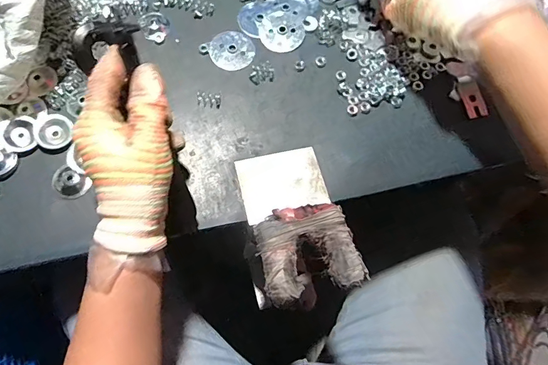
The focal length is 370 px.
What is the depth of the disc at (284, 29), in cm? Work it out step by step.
Opposite edges: (258, 31), (305, 31)
Actual span ≈ 4.9 cm
Apparent span = 305 − 258 = 47 px
Depth = focal length × actual span ÷ apparent span = 370 × 4.9 ÷ 47 = 38.6 cm
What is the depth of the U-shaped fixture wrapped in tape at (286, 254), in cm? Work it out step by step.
Opposite edges: (256, 287), (359, 251)
Actual span ≈ 8.9 cm
Apparent span = √((359 − 256)² + (287 − 251)²) = 109 px
Depth = focal length × actual span ÷ apparent span = 370 × 8.9 ÷ 109 = 30.2 cm
